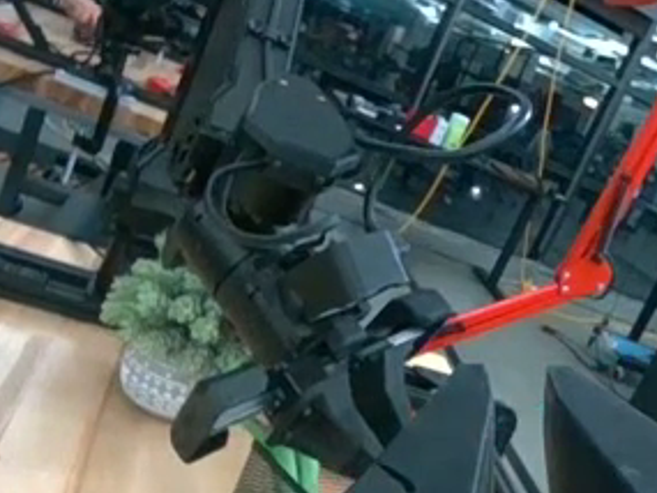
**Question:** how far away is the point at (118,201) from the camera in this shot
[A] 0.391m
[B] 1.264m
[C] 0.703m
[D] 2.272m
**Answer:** [C] 0.703m

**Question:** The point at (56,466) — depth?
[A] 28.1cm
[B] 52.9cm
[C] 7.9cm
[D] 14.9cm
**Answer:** [B] 52.9cm

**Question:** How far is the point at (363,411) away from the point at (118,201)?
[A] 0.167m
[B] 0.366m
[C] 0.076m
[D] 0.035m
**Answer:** [B] 0.366m

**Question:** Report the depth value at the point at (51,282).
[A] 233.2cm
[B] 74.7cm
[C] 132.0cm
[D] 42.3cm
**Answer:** [B] 74.7cm

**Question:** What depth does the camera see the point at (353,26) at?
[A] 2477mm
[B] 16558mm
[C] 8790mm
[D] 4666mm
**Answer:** [D] 4666mm

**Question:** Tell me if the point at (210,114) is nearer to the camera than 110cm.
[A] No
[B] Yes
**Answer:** [B] Yes

